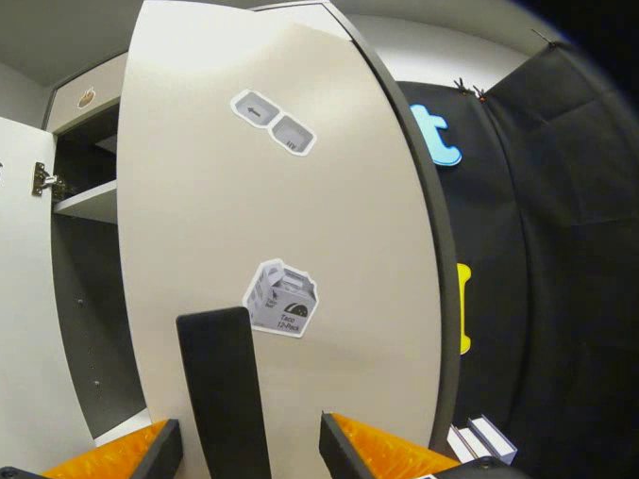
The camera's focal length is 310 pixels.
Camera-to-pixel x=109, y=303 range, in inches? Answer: Roughly 17.0 inches
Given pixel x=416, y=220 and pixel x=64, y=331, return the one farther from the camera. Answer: Pixel x=64, y=331
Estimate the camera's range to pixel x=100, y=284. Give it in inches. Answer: Roughly 16.4 inches
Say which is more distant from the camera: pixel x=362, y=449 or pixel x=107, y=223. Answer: Pixel x=107, y=223
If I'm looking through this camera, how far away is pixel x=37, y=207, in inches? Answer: Roughly 11.3 inches
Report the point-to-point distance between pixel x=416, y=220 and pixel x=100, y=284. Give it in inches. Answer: Roughly 19.6 inches
